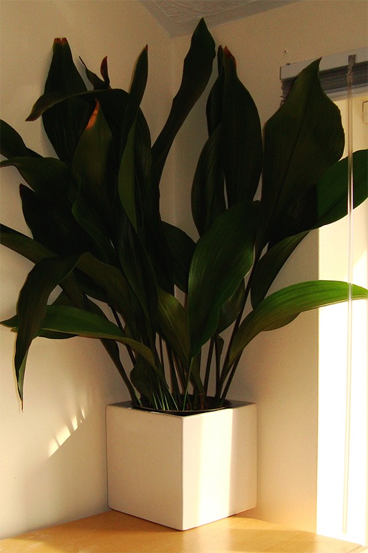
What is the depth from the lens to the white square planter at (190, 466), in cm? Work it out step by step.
Opposite edges: (107, 466), (256, 466)
Physical size parallel to the image plane ≈ 30.0 cm
Size in pixels = 256 - 107 = 149 px
Focal length ≈ 630 px
Depth = focal length × physical size / size in pixels = 630 × 30.0 / 149 = 126.8 cm
